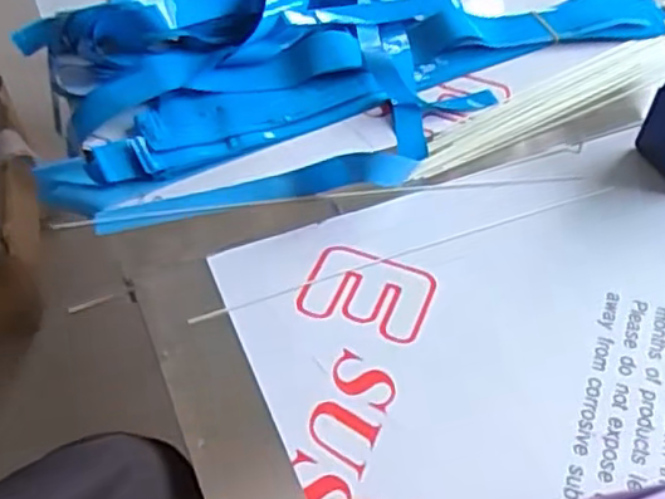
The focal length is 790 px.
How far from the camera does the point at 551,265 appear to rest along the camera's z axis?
0.592 m

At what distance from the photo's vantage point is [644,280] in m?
0.579

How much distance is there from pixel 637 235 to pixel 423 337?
0.671ft

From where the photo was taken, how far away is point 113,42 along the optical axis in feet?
2.526

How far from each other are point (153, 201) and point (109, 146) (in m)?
0.075

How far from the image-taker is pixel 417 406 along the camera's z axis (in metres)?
0.519

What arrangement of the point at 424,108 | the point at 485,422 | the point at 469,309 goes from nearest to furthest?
the point at 485,422 → the point at 469,309 → the point at 424,108

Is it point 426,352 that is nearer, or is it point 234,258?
point 426,352

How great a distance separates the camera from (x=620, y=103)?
2.382 feet

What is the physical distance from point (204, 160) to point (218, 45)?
0.148 m

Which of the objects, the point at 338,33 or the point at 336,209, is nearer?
the point at 336,209

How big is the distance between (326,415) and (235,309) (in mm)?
108

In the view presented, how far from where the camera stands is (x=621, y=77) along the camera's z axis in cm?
75.6

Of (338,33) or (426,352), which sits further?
(338,33)

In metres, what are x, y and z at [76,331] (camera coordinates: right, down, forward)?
(-0.356, 0.115, 1.145)

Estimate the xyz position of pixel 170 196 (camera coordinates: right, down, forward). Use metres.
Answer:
(-0.130, -0.042, 0.658)

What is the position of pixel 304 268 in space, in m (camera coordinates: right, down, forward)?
(-0.020, 0.014, 0.600)

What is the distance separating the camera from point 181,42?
76.6 centimetres

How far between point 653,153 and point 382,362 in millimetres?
319

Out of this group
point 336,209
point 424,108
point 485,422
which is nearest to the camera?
point 485,422

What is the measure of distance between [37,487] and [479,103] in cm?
48.2

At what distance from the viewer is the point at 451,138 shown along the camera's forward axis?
693 millimetres

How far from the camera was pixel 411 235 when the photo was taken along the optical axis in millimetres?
619
